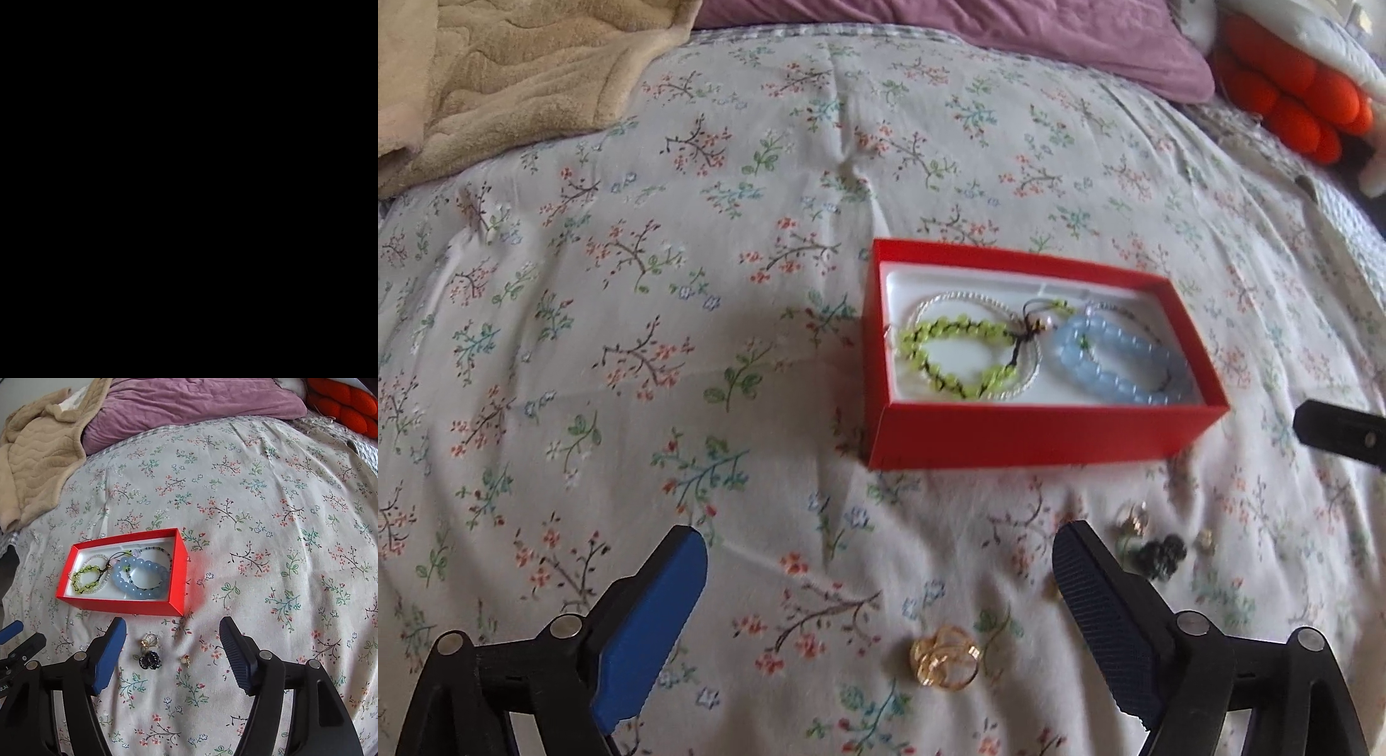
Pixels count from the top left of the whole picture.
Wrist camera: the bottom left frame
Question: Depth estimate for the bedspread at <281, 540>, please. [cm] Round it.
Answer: About 22 centimeters

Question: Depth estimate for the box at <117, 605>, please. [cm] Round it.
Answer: About 19 centimeters

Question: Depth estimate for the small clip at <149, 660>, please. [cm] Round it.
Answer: About 18 centimeters

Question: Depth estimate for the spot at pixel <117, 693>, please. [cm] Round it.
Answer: About 17 centimeters

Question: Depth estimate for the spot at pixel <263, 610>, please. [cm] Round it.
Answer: About 19 centimeters

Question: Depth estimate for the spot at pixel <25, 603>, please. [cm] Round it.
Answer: About 31 centimeters

